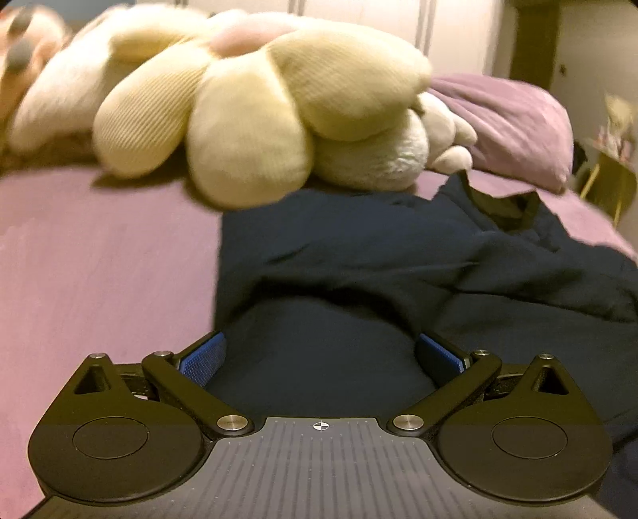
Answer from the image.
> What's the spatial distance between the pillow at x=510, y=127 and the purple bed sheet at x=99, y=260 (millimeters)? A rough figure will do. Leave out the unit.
727
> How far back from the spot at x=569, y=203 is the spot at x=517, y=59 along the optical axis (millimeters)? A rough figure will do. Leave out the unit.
1895
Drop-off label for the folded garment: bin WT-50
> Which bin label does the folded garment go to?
The folded garment goes to bin WT-50.
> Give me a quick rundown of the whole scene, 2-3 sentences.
A dark navy garment is lying on a bed with a pinkish-purple sheet, right in front of a gripper. Behind it are soft plush items, including a pale yellow one with petal-like lobes, and a matching purple pillow. A small table with some items on it is in the background on the right.
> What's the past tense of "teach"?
The past tense of "teach" is "taught".
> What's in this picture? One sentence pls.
A gripper faces a dark piece of clothing on a purple bed, with plush toys and a pillow behind it.
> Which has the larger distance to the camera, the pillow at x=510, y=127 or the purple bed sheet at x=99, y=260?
pillow
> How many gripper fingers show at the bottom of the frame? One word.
Two
